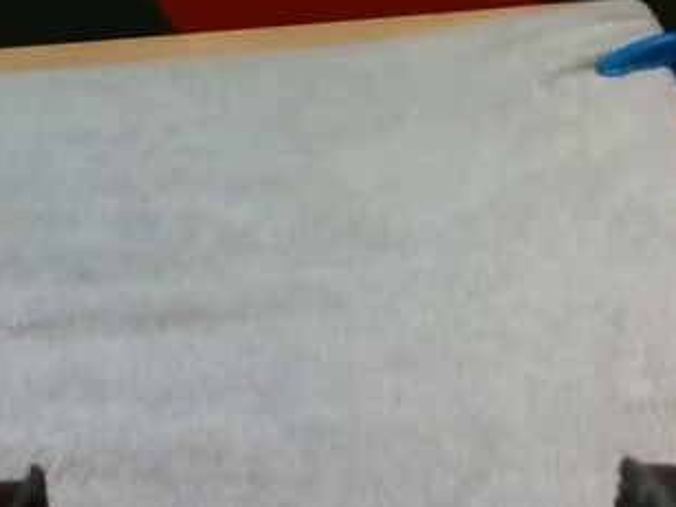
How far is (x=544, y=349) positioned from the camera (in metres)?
0.556

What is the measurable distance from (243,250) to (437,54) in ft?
0.631

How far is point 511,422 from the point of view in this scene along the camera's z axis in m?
0.527

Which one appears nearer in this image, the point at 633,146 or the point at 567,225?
the point at 567,225

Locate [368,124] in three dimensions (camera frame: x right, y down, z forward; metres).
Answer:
(0.016, -0.067, 0.698)

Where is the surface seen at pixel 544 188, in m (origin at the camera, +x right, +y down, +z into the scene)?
(0.098, -0.031, 0.641)

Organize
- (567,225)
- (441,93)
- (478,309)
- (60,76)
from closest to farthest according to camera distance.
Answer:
(478,309) < (567,225) < (441,93) < (60,76)

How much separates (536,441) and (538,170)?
17.6 cm

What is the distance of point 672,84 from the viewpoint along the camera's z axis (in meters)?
0.703

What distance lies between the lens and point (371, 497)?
1.652 ft

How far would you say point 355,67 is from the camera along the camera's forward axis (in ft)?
2.437

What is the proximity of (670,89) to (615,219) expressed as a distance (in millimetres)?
115

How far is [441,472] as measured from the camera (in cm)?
51.0

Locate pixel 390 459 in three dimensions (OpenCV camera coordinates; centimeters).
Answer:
(2.0, 7.8, 51.7)

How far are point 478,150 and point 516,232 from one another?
68mm

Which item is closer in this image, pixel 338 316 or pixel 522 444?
pixel 522 444

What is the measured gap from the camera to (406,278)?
1.963 ft

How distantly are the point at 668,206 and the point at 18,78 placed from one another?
1.224 ft

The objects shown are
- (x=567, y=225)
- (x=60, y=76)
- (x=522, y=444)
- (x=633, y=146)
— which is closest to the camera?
(x=522, y=444)

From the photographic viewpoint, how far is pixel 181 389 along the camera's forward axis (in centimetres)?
55.6

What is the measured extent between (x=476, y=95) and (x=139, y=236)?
19.8 cm

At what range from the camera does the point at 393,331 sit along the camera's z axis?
0.572m
